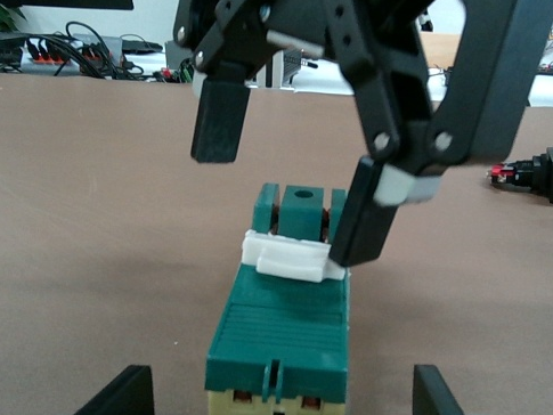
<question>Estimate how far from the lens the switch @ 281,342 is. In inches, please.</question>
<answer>5.5 in</answer>
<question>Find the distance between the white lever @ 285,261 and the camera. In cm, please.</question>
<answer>15.6 cm</answer>
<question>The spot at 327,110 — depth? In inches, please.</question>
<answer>23.8 in</answer>
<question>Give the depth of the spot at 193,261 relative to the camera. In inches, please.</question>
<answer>9.4 in</answer>
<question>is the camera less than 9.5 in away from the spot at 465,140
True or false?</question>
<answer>true</answer>
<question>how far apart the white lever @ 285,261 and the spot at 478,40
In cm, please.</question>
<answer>9.2 cm</answer>
